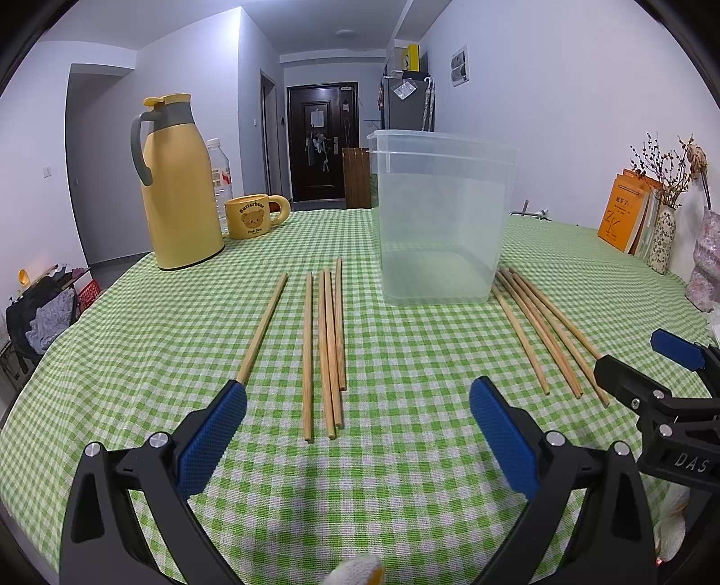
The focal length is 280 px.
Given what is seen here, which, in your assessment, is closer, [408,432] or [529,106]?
[408,432]

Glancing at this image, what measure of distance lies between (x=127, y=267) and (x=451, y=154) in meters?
3.742

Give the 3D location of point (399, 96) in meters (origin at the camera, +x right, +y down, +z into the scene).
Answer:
(0.456, -2.247, 2.367)

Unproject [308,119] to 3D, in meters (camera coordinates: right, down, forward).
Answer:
(-0.818, -3.100, 3.844)

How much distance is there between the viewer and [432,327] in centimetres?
26.3

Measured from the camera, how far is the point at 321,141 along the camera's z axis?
4065mm

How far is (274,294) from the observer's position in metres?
0.315

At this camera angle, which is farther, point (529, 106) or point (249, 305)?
point (529, 106)

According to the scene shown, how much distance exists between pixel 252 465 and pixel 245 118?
3060 mm

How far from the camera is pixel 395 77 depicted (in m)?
2.289

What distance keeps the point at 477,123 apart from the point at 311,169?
333.0 centimetres

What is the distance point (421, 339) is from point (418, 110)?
3141mm

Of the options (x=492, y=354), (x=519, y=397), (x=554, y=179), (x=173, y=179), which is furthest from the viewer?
(x=554, y=179)

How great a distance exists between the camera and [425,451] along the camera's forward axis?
0.500ft

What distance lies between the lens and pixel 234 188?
7.797 feet

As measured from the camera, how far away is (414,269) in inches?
10.85

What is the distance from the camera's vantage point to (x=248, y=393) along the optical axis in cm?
19.4

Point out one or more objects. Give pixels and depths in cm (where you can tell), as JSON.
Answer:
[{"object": "clear plastic container", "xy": [439, 216]}, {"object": "bench", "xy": [405, 450], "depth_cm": 15.4}]
